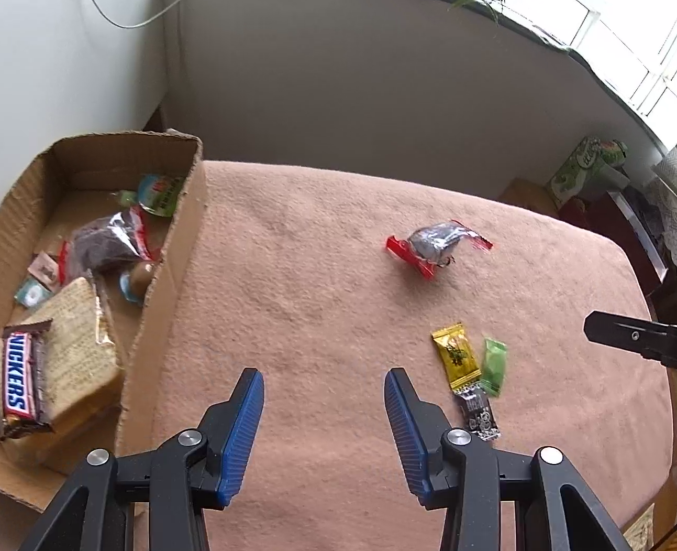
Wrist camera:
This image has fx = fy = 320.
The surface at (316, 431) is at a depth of 18.2 cm.
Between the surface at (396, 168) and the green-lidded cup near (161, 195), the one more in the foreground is the green-lidded cup near (161, 195).
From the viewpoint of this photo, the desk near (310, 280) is 23.6 cm away.
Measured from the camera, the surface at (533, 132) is 70.0 cm away.
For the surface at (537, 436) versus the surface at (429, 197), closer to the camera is the surface at (537, 436).
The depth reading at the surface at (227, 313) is 21.0 cm.
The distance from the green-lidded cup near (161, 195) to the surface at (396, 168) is 70.8 cm.
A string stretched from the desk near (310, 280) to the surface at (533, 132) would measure 82.5 cm.
